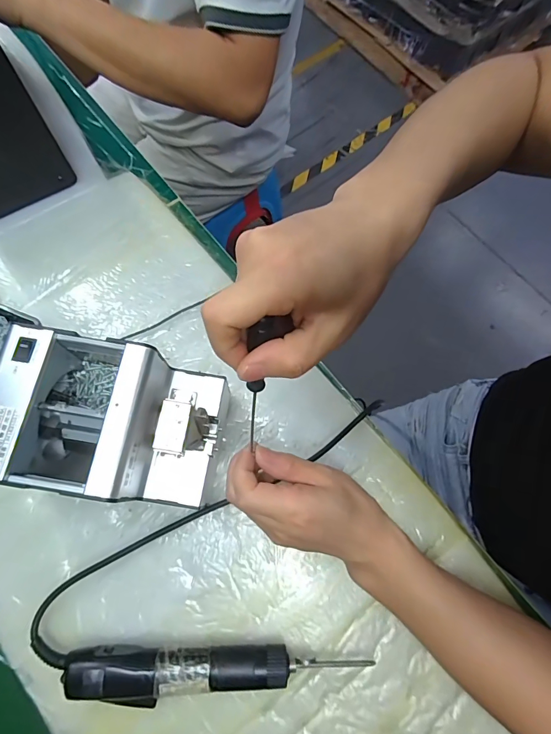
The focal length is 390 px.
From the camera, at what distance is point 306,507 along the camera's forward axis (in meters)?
0.273

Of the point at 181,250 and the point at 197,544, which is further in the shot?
the point at 181,250

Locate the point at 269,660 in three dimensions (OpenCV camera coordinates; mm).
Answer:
(-6, 271, 358)

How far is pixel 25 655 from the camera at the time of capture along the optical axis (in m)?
0.362

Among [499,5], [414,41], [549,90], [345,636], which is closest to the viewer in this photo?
[549,90]

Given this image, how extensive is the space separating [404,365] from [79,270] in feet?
3.305

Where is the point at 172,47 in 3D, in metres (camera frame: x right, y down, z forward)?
(-0.118, -0.366, 0.444)

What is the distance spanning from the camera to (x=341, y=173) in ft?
5.041

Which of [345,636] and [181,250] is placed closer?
[345,636]

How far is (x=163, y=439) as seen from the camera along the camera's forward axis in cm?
34.0

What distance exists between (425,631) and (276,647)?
0.472 ft

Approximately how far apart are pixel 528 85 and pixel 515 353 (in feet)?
3.992

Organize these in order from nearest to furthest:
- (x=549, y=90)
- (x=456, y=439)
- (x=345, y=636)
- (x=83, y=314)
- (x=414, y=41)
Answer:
(x=549, y=90)
(x=345, y=636)
(x=83, y=314)
(x=456, y=439)
(x=414, y=41)

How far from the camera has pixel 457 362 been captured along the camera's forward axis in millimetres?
1265

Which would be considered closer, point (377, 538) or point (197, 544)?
point (377, 538)

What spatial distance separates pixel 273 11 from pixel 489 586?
663 mm

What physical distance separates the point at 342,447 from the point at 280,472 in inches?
6.51

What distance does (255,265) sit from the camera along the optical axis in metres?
0.183

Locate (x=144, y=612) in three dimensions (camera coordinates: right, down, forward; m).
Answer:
(-0.130, 0.244, 0.386)

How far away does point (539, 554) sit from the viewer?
417 mm

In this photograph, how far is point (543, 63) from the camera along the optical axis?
283mm

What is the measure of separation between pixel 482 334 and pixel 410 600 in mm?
1213

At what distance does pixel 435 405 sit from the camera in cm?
59.7
